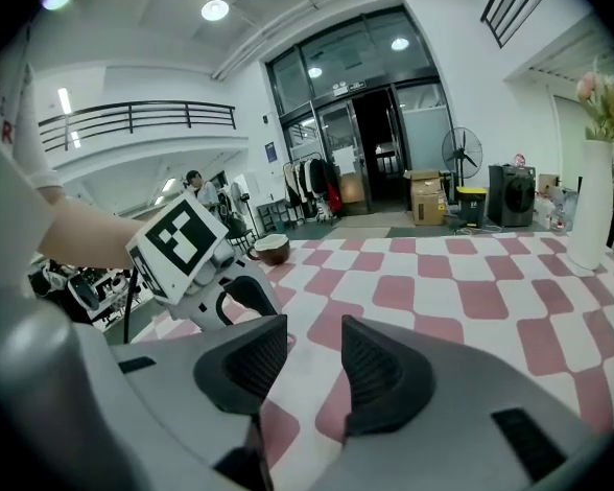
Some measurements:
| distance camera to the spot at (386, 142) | 2.60 m |
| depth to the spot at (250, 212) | 3.57 m |
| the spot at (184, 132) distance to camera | 2.24 m |
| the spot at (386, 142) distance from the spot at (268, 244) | 3.44 m |
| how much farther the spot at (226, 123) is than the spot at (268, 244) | 2.68 m |
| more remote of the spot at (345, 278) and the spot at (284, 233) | The spot at (284, 233) |
